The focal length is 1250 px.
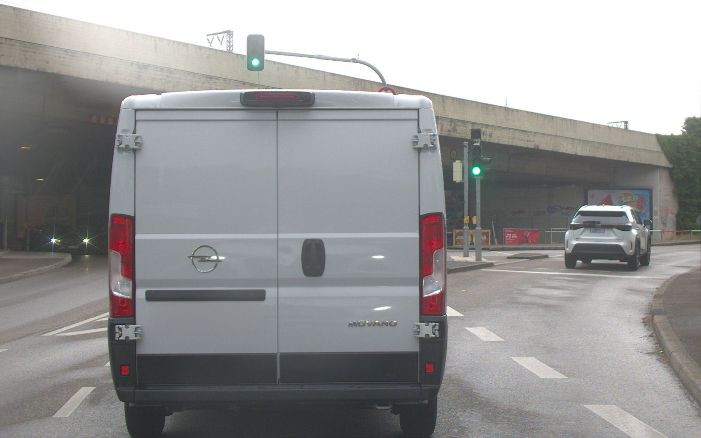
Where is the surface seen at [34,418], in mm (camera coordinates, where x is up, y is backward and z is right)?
(-1479, -9120, -2288)

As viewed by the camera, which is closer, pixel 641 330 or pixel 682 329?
pixel 682 329

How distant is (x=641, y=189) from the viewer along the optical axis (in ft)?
236

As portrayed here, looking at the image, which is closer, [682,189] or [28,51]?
[28,51]

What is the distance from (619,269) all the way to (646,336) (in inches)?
590

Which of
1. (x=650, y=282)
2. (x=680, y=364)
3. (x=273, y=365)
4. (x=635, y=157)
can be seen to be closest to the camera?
(x=273, y=365)

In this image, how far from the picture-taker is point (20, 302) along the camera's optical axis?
807 inches

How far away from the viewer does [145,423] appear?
7505 millimetres

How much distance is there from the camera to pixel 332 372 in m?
7.27

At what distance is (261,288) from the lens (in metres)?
7.29

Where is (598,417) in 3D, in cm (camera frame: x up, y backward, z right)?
(-150, -932, 186)

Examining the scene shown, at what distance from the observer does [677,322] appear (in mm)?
15219

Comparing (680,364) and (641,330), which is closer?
(680,364)

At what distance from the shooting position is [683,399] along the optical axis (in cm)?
1019

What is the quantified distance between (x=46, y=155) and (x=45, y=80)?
66.0 ft

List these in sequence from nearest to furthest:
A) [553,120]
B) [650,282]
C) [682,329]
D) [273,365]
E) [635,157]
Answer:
[273,365] < [682,329] < [650,282] < [553,120] < [635,157]

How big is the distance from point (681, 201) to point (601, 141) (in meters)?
10.9

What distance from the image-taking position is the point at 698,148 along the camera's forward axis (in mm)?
72959

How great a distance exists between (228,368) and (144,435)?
891mm

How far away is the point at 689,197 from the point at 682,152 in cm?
316

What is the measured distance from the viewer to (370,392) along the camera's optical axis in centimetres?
729

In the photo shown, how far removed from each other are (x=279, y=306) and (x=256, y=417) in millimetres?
650

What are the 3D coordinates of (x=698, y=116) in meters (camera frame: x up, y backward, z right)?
(5.81, -74.55, 20.88)
